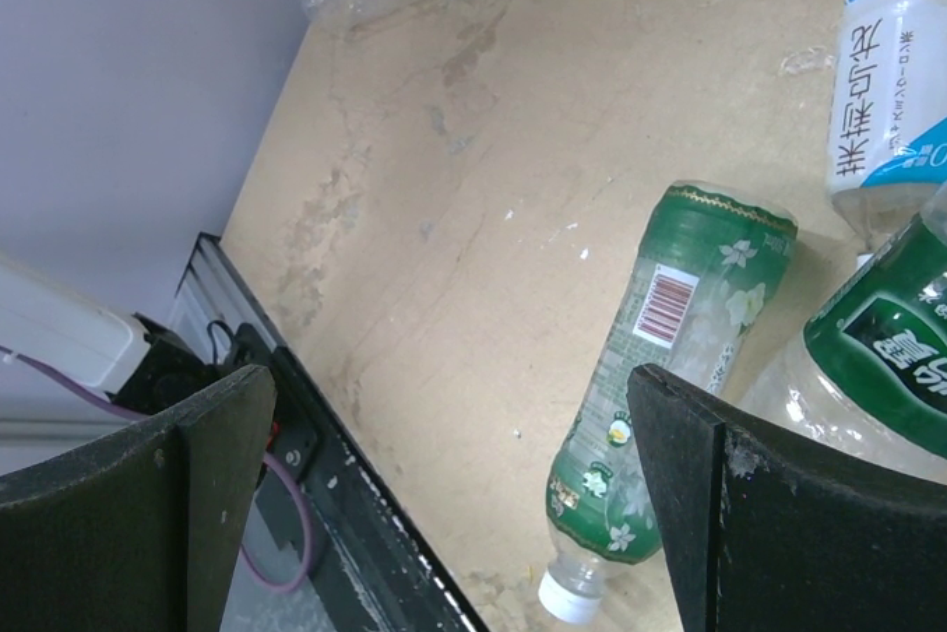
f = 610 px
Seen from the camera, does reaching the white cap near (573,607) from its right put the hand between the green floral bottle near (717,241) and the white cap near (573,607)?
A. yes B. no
A.
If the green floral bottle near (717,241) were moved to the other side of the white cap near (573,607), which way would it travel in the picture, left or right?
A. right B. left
B.
